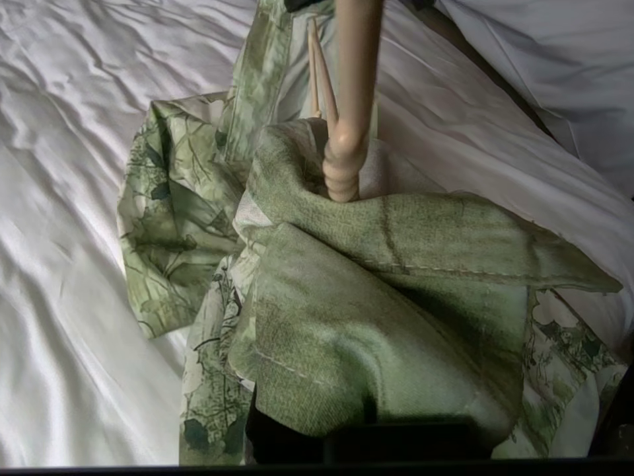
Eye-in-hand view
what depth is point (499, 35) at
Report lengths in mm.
It's 1152 mm away.
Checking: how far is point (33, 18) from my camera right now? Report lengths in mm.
I'd estimate 479 mm.
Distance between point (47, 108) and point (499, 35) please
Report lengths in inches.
Straight line: 44.5 in.
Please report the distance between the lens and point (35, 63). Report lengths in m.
I'd estimate 0.448 m.
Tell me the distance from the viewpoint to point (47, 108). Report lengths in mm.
I'd estimate 422 mm.
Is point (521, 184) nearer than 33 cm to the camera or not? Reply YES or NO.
NO.
